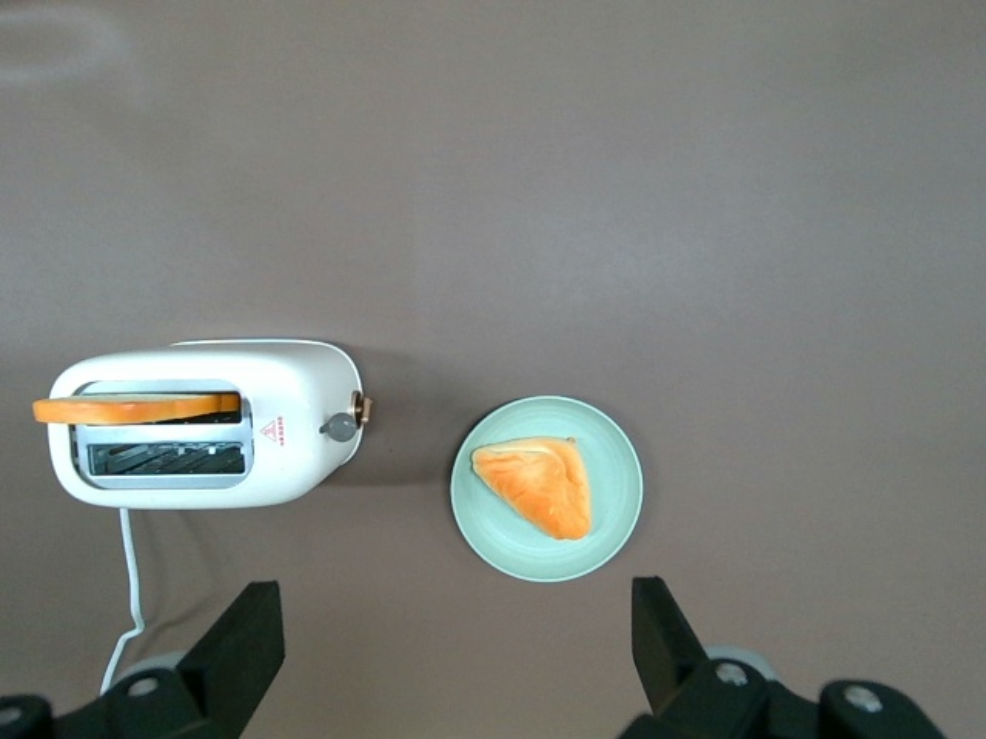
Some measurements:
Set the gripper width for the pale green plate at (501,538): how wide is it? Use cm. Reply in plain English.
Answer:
Roughly 20.0 centimetres.
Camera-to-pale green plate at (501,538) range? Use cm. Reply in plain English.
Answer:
It's about 64.0 centimetres away.
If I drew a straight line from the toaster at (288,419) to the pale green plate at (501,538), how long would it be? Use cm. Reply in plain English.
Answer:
27.7 centimetres
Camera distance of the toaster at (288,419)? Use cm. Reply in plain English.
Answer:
The toaster at (288,419) sits about 47.3 centimetres away.
